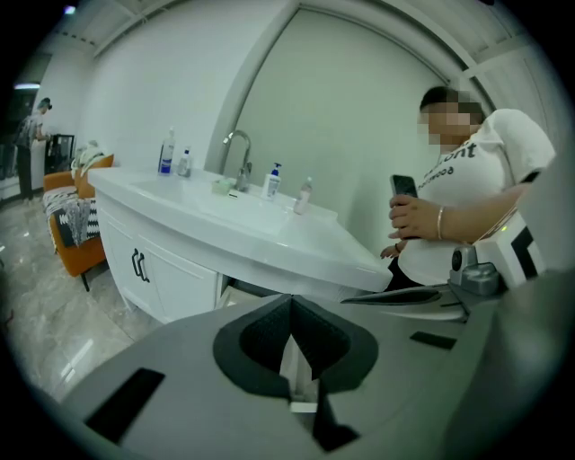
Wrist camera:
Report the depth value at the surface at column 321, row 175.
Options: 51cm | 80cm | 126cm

80cm

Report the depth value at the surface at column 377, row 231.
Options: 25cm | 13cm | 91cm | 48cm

91cm

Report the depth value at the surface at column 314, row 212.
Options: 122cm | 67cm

67cm

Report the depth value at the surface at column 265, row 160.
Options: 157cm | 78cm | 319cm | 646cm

78cm

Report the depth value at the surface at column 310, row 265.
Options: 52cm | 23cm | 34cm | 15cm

23cm

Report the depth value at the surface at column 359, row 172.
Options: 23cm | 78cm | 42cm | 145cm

78cm

